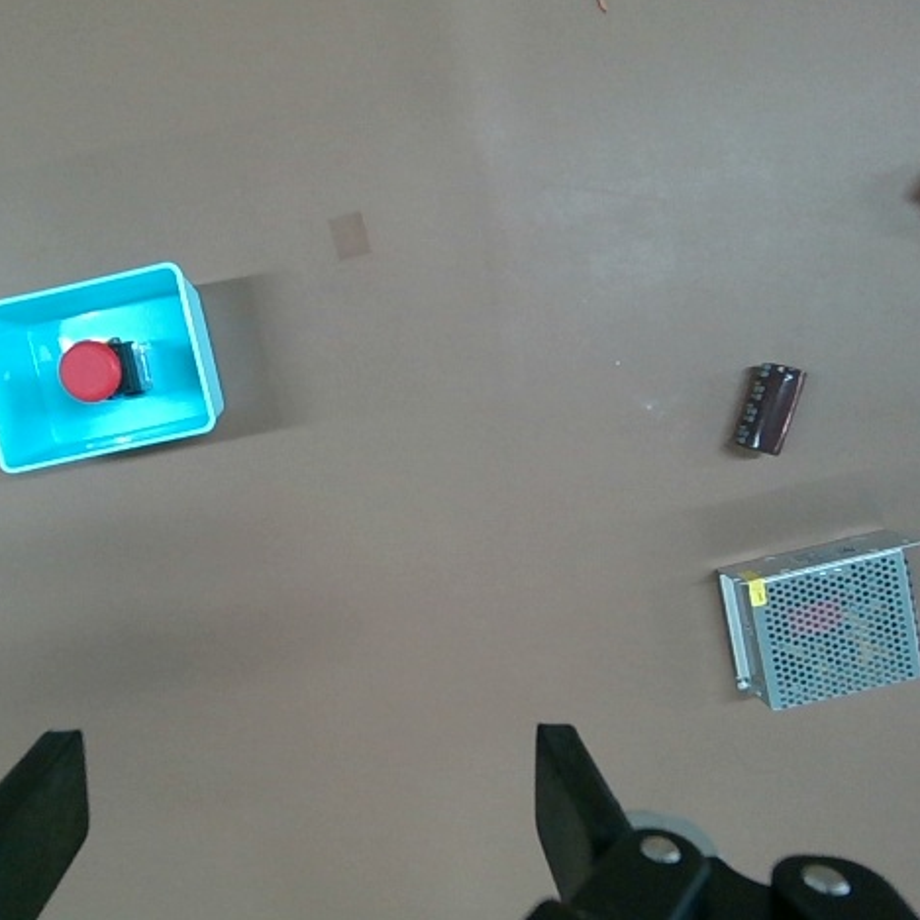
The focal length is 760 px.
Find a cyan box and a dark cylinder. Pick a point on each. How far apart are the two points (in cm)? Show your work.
Cyan box: pixel (201, 361), depth ≈ 48.1 cm
Dark cylinder: pixel (771, 408), depth ≈ 52.5 cm
Offset across the image ≈ 38.8 cm
Depth offset = 52.5 − 48.1 = 4.4 cm
Distance = √(offset across the image² + depth offset²) = √(38.8² + 4.4²) = 39.0 cm
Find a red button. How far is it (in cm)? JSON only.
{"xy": [89, 371], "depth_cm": 47.1}
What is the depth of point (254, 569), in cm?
56.6
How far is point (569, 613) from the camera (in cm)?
56.7
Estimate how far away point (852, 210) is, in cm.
52.9
